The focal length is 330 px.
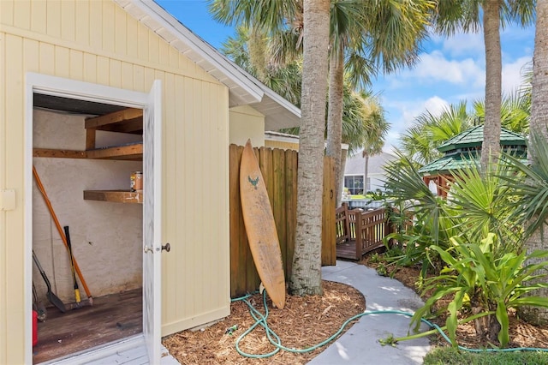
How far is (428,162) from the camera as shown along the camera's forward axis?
11773mm

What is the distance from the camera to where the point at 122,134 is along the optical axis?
497 centimetres

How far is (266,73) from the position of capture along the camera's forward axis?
1230 centimetres

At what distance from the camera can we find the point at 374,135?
16500 mm

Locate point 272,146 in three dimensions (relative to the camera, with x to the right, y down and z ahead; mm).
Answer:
(-34, -953, 8750)

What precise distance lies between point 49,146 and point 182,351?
10.0 ft

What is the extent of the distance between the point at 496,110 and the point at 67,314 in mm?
7405

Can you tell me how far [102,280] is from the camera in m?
4.62

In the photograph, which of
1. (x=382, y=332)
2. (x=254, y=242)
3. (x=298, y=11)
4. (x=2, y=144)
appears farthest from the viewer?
(x=298, y=11)

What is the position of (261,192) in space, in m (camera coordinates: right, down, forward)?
(-0.17, 0.13, 4.46)

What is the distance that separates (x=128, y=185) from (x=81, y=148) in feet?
2.75

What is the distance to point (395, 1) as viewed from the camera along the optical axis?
18.9 feet

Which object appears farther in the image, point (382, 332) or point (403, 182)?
point (403, 182)

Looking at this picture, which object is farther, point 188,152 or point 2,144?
point 188,152

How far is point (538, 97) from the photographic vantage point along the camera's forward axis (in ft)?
11.6

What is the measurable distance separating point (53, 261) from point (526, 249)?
214 inches

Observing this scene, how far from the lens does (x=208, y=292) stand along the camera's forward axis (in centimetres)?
377

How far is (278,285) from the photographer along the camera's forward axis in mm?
4168

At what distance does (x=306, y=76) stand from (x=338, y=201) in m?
4.05

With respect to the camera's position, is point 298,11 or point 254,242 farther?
point 298,11

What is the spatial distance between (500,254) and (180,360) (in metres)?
3.47

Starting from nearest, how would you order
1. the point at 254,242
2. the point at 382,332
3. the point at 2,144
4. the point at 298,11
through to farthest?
the point at 2,144 < the point at 382,332 < the point at 254,242 < the point at 298,11

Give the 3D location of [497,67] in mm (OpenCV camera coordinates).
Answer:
(4181, -2150, 6238)
